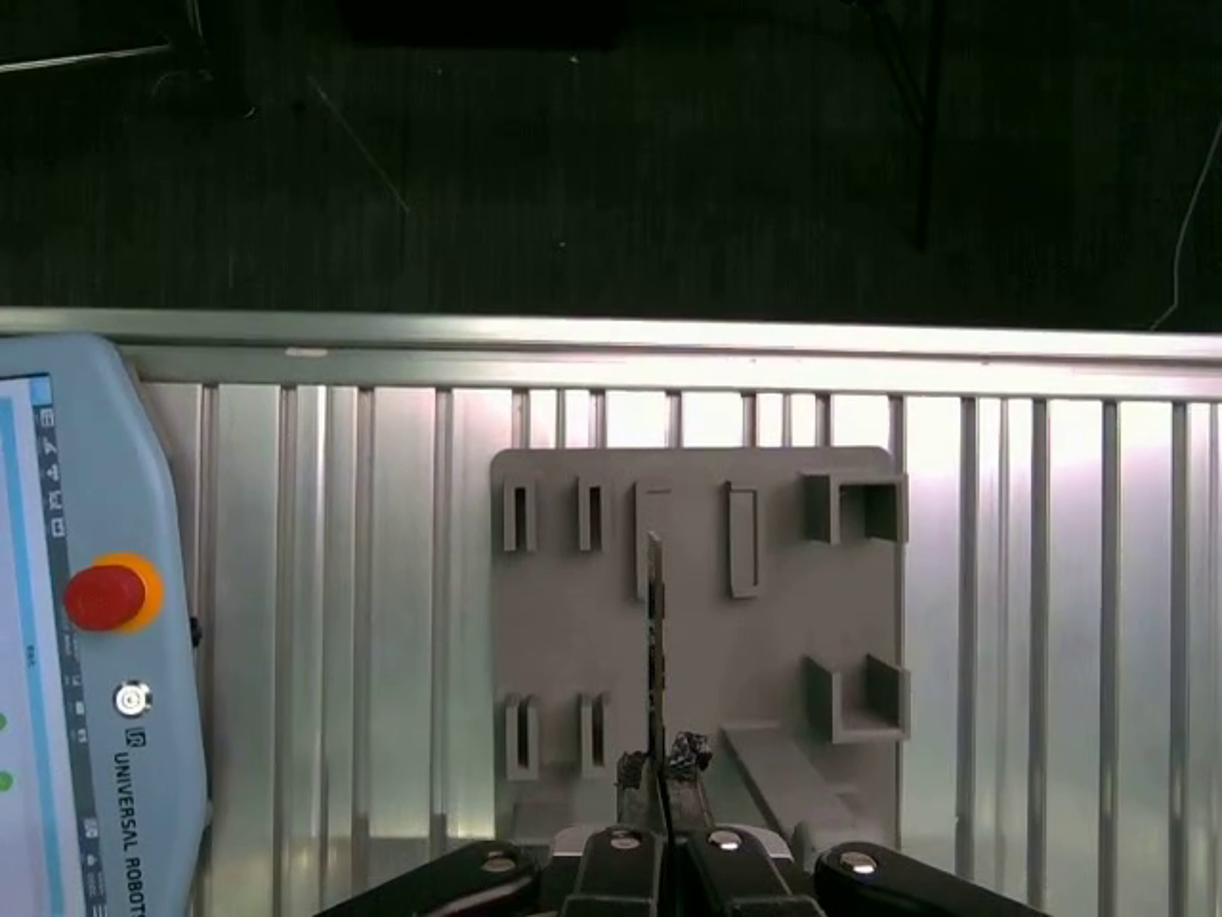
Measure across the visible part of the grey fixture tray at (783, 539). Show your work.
Actual size ≈ 20.9 cm
Opposite edges: (495, 653), (898, 649)
Size in pixels = √((898 − 495)² + (653 − 649)²) = 403 px
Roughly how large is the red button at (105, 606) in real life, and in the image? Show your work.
Actual size ≈ 2.8 cm
Opposite edges: (105, 566), (105, 629)
Size in pixels = 629 − 566 = 63 px
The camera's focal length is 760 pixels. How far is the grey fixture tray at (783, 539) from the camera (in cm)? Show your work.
Depth = focal length × actual size / size in pixels = 760 × 20.9 / 403 = 39.4 cm
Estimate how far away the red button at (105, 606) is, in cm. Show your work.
Depth = focal length × actual size / size in pixels = 760 × 2.8 / 63 = 33.8 cm
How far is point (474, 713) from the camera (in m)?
0.39
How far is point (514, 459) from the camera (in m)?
0.38
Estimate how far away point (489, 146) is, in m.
1.20
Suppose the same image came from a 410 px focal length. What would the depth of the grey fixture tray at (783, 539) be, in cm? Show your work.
Depth = focal length × actual size / size in pixels = 410 × 20.9 / 403 = 21.3 cm
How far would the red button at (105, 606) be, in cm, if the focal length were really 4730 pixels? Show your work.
Depth = focal length × actual size / size in pixels = 4730 × 2.8 / 63 = 210.2 cm
